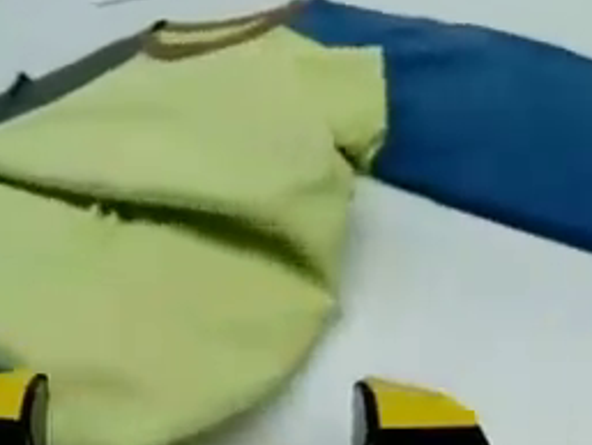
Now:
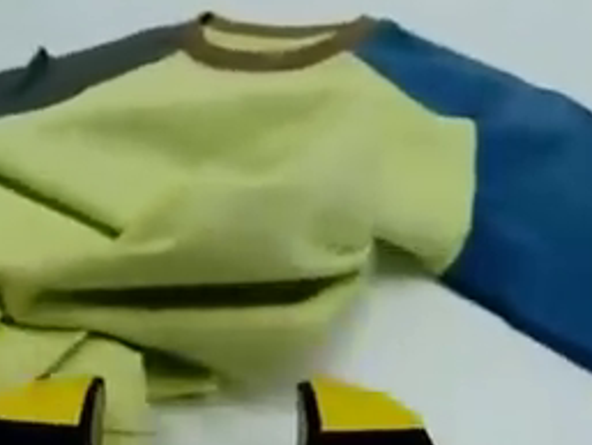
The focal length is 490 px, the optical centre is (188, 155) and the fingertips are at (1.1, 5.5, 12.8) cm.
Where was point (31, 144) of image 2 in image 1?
[19, 145]
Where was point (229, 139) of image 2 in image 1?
[189, 111]
